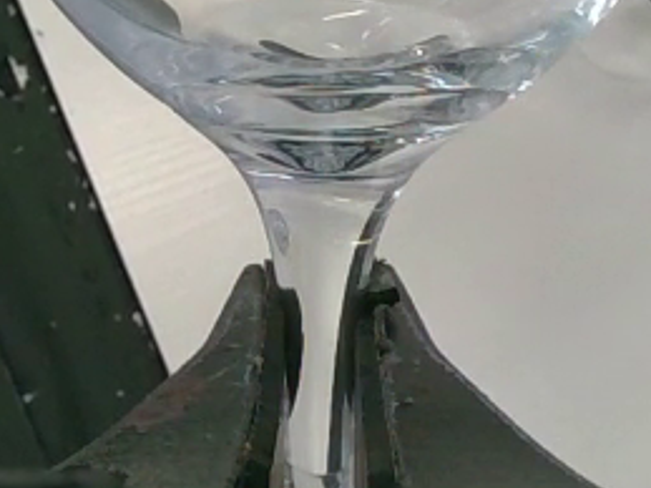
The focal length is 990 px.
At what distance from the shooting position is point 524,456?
0.081 m

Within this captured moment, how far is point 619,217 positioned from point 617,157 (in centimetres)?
2.7

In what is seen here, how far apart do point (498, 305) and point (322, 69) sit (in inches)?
13.45

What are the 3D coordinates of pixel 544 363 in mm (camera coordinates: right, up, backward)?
(98, -53, -445)

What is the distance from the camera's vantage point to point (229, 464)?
79 mm

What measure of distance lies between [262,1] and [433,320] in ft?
1.109

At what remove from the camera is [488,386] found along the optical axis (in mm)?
445

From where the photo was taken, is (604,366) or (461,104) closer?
(461,104)

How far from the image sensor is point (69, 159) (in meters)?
0.439

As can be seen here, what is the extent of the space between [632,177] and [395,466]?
0.390m

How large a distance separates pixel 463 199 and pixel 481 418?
1.169 ft

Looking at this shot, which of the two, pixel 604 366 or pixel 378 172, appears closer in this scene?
pixel 378 172

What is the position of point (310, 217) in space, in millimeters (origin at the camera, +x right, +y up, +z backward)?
(-2, 3, -123)

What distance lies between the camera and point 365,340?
4.39 inches

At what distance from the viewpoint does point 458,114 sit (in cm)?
11.8

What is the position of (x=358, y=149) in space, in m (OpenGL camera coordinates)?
(0.004, 0.011, -0.117)

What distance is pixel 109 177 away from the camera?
0.441 m

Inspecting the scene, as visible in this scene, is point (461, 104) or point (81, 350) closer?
point (461, 104)

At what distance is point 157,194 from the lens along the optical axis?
0.441 metres

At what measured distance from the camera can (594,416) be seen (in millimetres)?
446
